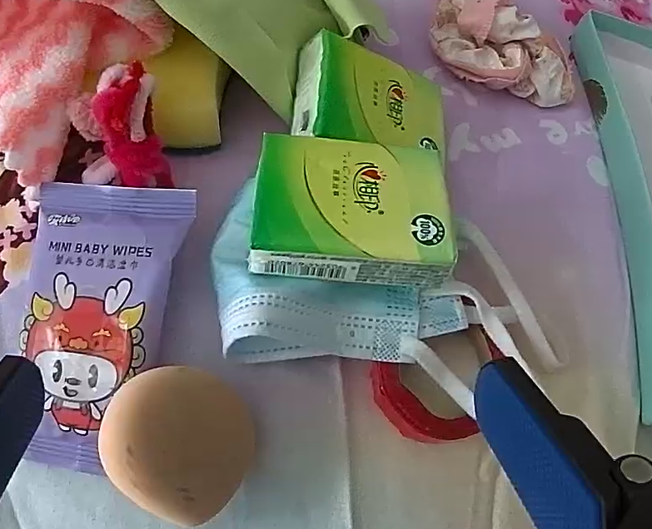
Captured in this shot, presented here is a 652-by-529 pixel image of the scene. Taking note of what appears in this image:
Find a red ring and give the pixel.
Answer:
(415, 404)

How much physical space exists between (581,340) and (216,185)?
0.171 meters

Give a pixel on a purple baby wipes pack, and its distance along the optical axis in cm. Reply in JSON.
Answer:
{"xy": [100, 302], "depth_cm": 16.0}

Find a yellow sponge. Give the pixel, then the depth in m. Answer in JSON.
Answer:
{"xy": [188, 101], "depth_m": 0.185}

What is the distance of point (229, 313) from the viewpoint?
0.162 metres

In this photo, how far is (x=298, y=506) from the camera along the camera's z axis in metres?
0.164

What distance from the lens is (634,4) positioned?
321 mm

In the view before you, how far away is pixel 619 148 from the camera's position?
230 mm

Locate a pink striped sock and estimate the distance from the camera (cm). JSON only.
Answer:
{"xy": [27, 60], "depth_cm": 15.8}

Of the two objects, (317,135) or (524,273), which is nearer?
(317,135)

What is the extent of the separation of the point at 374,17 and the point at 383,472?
17.7cm

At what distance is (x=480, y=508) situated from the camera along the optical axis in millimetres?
172

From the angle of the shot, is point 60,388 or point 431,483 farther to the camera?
point 431,483

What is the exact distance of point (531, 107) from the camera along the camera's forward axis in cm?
25.2

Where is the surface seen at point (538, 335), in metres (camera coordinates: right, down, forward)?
(0.081, 0.028, 0.183)

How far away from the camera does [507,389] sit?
0.333ft

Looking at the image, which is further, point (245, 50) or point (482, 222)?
point (482, 222)

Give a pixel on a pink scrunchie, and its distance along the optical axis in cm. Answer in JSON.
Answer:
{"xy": [495, 39], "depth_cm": 23.5}

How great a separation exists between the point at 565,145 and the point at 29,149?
251 mm

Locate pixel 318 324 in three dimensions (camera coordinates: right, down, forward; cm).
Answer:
(-0.2, 2.0, 16.8)

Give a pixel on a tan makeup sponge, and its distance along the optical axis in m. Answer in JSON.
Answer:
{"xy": [174, 442], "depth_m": 0.138}

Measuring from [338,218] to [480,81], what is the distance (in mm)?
150

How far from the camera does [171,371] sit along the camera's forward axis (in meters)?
0.151
